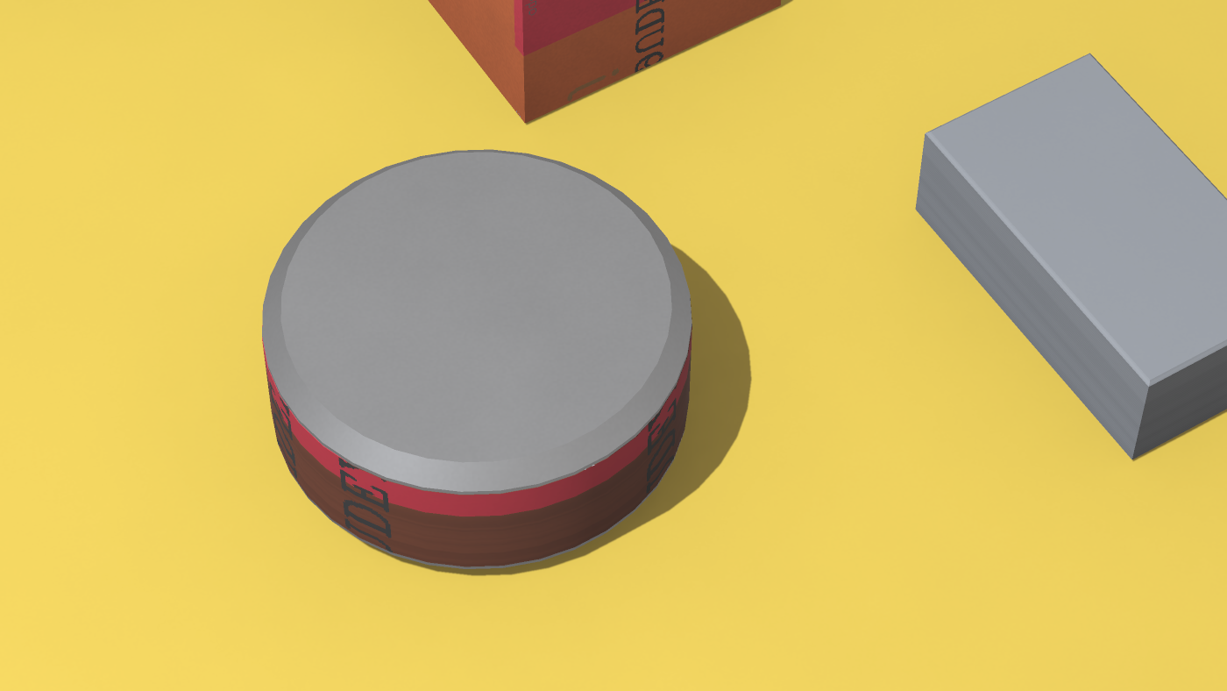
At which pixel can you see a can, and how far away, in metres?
(478, 358), 0.649 metres

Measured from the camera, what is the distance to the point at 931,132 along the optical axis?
0.69 meters

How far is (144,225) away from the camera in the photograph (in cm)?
71.3

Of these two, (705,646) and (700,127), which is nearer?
(705,646)

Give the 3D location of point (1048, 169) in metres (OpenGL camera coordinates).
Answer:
(0.090, 0.036, -0.689)

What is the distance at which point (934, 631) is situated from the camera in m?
0.65

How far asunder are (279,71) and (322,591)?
0.14m

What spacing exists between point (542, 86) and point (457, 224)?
0.214ft

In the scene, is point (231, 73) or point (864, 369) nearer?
point (864, 369)

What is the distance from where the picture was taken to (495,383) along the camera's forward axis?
0.65m

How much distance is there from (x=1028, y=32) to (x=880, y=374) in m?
0.10

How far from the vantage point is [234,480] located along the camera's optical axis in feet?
2.21

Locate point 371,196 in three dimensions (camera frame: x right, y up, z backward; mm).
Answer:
(-49, 30, -673)

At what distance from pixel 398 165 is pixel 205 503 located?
0.259 feet

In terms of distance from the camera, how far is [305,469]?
65.7cm

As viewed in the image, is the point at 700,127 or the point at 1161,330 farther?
the point at 700,127

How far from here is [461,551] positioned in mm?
651

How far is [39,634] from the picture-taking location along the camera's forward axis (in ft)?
2.14
